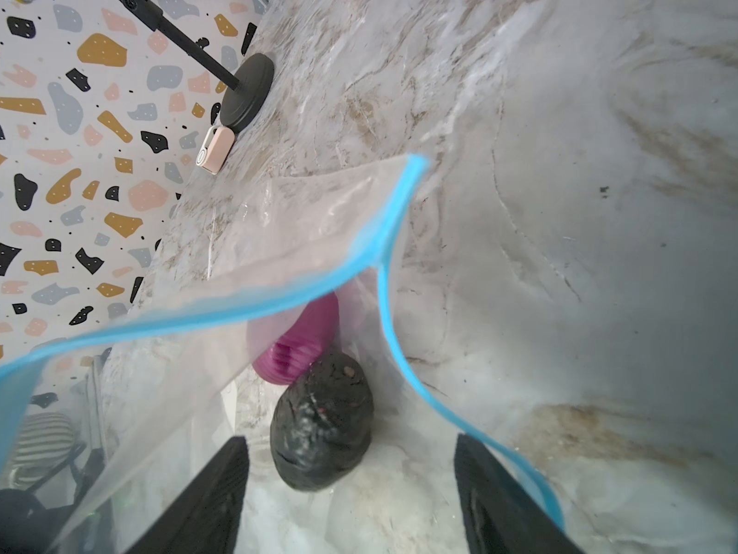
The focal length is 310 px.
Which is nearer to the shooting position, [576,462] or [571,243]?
[576,462]

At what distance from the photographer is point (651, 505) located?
0.406ft

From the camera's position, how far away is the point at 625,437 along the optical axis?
13.3 cm

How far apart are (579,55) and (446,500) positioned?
242 millimetres

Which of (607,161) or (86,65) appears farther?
(86,65)

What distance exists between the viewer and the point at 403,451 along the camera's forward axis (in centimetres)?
18.3

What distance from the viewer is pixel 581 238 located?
16.0 cm

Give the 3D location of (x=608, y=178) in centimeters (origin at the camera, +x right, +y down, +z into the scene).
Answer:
(11.8, -4.6, 16.0)

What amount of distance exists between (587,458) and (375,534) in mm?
119

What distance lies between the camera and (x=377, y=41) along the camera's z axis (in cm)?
30.4

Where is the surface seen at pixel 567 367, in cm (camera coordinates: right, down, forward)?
(9.1, 3.9, 15.0)

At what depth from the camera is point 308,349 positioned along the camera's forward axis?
0.205 metres

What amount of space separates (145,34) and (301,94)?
0.340 m

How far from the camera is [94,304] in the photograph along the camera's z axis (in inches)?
21.86

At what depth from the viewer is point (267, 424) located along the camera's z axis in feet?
0.833

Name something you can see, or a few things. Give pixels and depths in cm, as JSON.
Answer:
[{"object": "purple onion", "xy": [299, 340], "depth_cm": 20.5}]

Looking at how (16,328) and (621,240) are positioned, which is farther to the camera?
(16,328)

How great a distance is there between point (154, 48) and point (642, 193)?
667 mm
